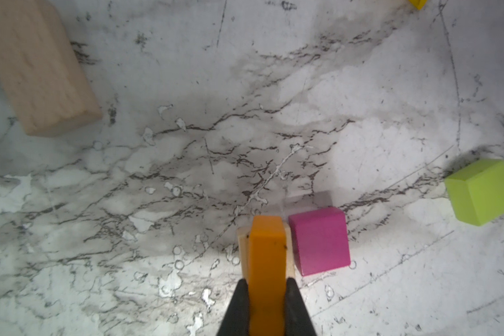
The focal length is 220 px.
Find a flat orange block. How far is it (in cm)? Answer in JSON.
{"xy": [267, 254], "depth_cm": 8.3}
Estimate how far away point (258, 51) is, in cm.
12.9
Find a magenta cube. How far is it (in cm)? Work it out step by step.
Location: (319, 240)
Endpoints: (293, 246), (347, 235)
Apparent size = √((347 − 293)² + (246 − 235)²) = 55 px
Physical size ≈ 3.1 cm
Distance = focal length × physical size ÷ apparent size = 220 × 3.1 ÷ 55 = 12.4 cm
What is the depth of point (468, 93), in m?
0.147
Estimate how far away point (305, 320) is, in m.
0.071
